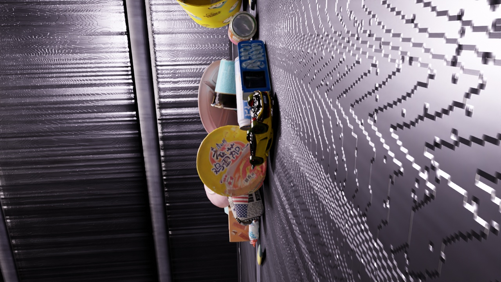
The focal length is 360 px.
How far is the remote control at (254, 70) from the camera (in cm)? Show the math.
Edges: (239, 42), (246, 99)
Real size parallel to the image plane ~ 9.8 cm
Size in pixels = sqrt((246 - 239)**2 + (99 - 42)**2) = 57 px
Distance from the camera = focal length * real size / size in pixels = 360 * 9.8 / 57 = 61.9 cm
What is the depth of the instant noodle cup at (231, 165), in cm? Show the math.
Edges: (231, 125), (231, 196)
Real size parallel to the image plane ~ 14.6 cm
Size in pixels = 196 - 125 = 71 px
Distance from the camera = focal length * real size / size in pixels = 360 * 14.6 / 71 = 74.0 cm
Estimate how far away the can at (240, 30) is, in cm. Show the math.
Edges: (237, 12), (237, 44)
Real size parallel to the image plane ~ 7.2 cm
Size in pixels = 44 - 12 = 32 px
Distance from the camera = focal length * real size / size in pixels = 360 * 7.2 / 32 = 81.0 cm
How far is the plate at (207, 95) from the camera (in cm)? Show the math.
Edges: (213, 61), (233, 125)
Real size parallel to the image plane ~ 19.1 cm
Size in pixels = sqrt((233 - 213)**2 + (125 - 61)**2) = 67 px
Distance from the camera = focal length * real size / size in pixels = 360 * 19.1 / 67 = 102.6 cm
